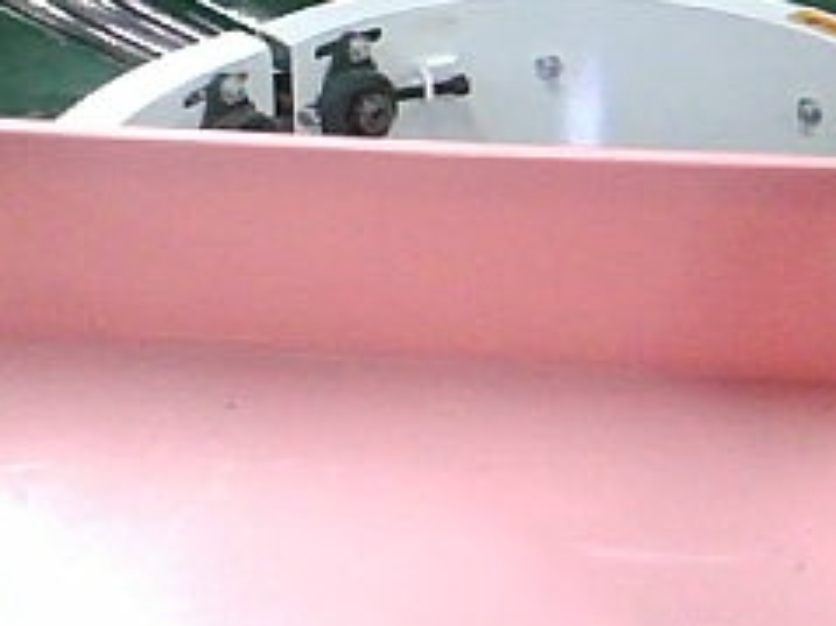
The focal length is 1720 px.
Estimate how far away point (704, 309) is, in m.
0.505
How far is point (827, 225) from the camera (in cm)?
47.5
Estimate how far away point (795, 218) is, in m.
0.472
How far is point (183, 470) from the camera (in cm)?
50.2
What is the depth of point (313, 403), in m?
0.521
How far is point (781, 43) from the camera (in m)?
1.231
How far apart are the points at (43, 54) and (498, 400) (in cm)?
83.7
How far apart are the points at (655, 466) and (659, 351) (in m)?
0.035
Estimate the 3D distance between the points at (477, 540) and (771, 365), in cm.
10.5
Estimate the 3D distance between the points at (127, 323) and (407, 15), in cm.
76.4
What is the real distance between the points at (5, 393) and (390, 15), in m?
0.766
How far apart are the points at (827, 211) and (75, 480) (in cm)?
22.8
